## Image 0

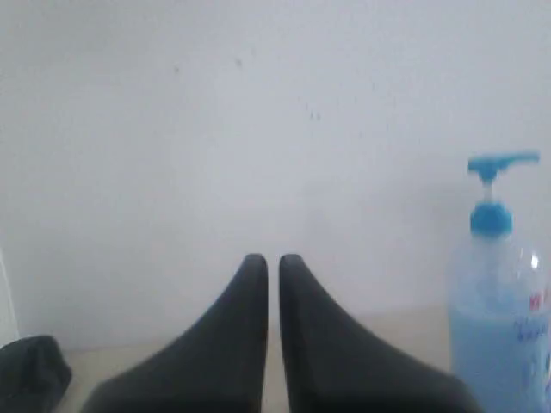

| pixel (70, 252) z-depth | 65.9 cm |
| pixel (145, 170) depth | 63.0 cm |
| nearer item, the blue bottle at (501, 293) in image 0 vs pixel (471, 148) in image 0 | the blue bottle at (501, 293) in image 0 |
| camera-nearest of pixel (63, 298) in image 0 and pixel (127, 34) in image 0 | pixel (127, 34) in image 0 |
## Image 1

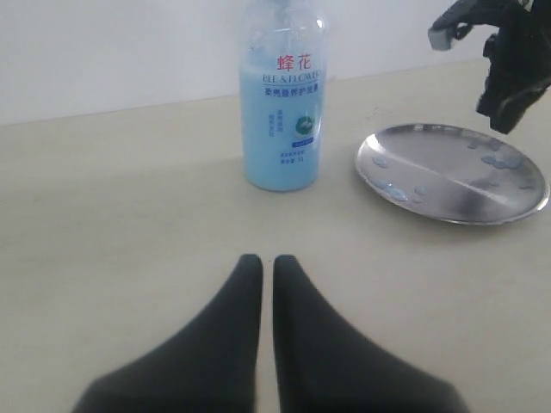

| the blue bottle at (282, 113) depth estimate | 40.3 cm |
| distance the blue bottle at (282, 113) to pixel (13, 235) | 28.1 cm |
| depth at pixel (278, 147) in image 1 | 42.6 cm |
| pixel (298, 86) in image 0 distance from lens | 60.4 cm |
